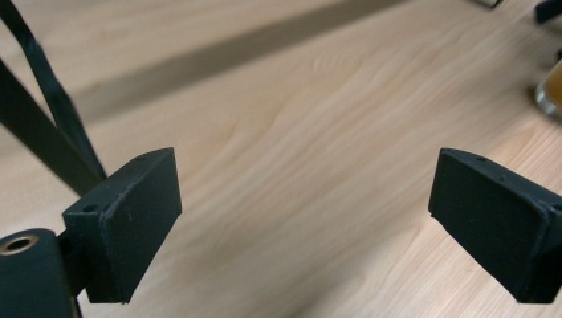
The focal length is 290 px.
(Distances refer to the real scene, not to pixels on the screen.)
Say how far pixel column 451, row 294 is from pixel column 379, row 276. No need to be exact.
5 cm.

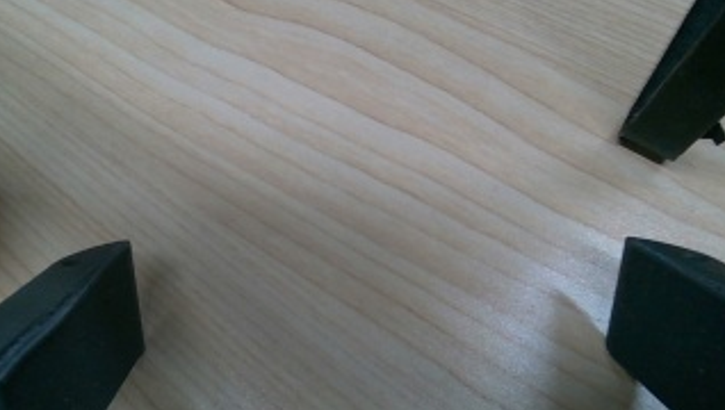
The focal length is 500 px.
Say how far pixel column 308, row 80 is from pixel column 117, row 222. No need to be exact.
7 cm.

